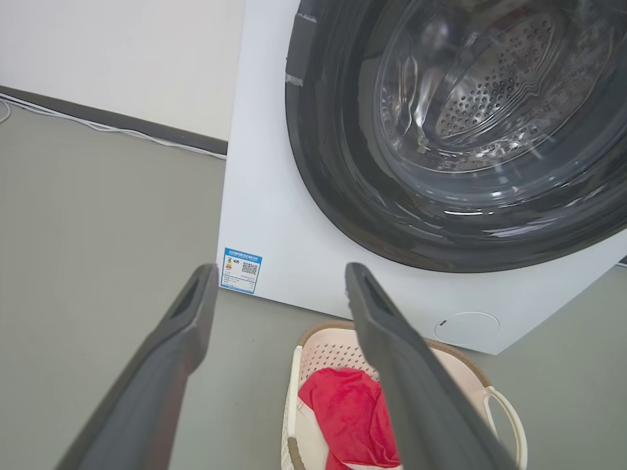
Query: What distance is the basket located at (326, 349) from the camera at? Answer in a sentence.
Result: The camera is separated from the basket located at (326, 349) by 51.1 cm.
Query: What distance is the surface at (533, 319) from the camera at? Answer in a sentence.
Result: The camera is separated from the surface at (533, 319) by 60.4 cm.
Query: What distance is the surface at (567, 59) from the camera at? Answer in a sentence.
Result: The camera is separated from the surface at (567, 59) by 36.7 cm.
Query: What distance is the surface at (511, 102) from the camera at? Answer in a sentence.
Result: The camera is separated from the surface at (511, 102) by 40.5 cm.
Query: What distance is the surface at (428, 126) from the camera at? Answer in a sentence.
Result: The camera is separated from the surface at (428, 126) by 43.0 cm.
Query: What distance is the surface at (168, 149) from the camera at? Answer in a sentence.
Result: The camera is separated from the surface at (168, 149) by 97.7 cm.
